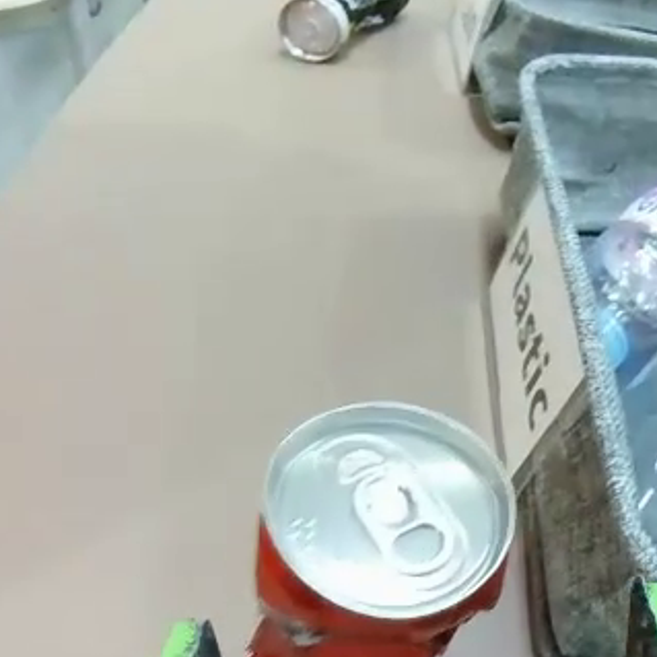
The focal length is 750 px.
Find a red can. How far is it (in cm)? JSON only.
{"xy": [388, 503], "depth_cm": 14.8}
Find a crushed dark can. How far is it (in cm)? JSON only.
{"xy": [316, 21], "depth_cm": 49.6}
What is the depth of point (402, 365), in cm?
33.3
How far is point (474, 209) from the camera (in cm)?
41.0
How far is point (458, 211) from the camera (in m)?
0.408
